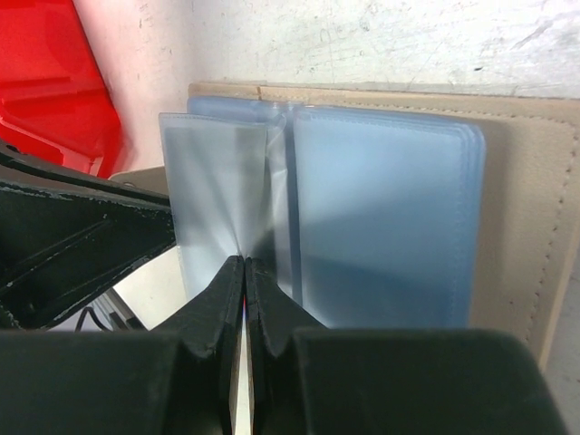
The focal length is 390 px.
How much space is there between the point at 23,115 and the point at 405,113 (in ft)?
0.837

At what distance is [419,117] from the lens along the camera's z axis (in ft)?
0.325

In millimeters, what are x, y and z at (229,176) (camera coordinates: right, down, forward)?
(-22, -15, 144)

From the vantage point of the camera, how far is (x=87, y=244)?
6.11 inches

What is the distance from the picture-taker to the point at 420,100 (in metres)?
0.100

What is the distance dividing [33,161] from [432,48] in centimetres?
15.5

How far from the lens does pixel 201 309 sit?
8.9cm

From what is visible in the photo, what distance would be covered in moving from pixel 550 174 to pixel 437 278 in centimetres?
3.5

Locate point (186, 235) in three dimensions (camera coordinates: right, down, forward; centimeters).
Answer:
(-4.5, 0.8, 16.5)

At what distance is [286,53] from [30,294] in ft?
0.445

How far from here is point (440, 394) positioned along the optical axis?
31mm

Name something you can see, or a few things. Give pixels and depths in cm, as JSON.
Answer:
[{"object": "lifted sleeve", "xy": [219, 195], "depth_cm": 14.8}]

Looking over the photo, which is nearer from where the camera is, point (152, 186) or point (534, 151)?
point (534, 151)

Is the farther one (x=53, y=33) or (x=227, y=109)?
(x=53, y=33)

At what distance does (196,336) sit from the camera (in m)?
0.073

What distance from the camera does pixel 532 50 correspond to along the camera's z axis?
79 mm

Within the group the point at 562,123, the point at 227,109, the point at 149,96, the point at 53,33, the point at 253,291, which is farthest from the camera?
the point at 53,33

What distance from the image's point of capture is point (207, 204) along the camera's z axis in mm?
153
